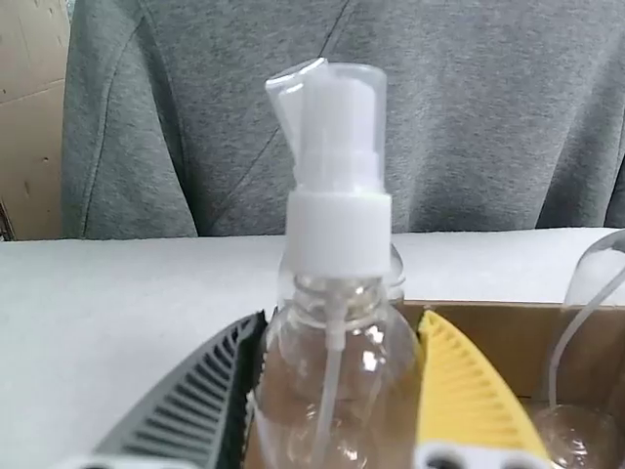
1. I need to know: is the spot at pixel <234, 288> over 400mm from the camera?
No
2. How far away from the viewer does the spot at pixel <583, 98> sit?
About 357mm from the camera.
3. In terms of distance from the camera, does the spot at pixel <412, 165> exceed the spot at pixel <131, 44>?
Yes
4. Give the depth of the spot at pixel <189, 299> relative to the camera.
Its depth is about 285mm.
5. Depth estimate for the spot at pixel <542, 256>, please.
Its depth is about 366mm.
6. Depth of the spot at pixel <103, 70> from the viewer?
308mm from the camera.
